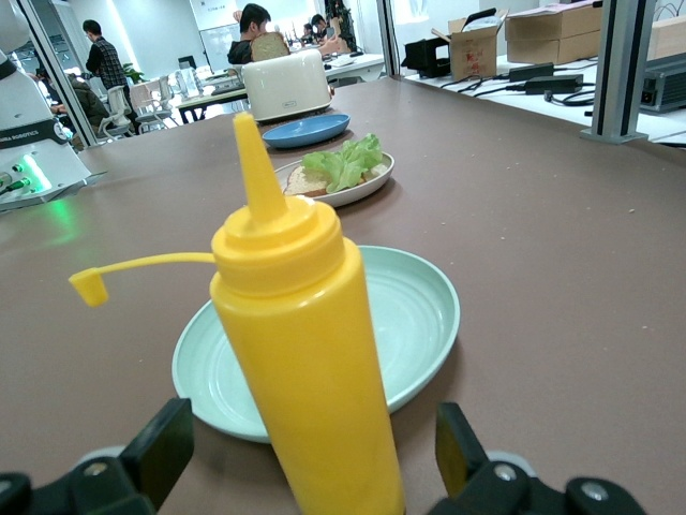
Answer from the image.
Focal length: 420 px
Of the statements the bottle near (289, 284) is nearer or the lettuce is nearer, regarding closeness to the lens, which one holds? the bottle is nearer
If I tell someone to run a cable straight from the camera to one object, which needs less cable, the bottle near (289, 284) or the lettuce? the bottle
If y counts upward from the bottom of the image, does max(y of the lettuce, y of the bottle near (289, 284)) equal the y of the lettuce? yes
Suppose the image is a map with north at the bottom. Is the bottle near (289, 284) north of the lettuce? yes
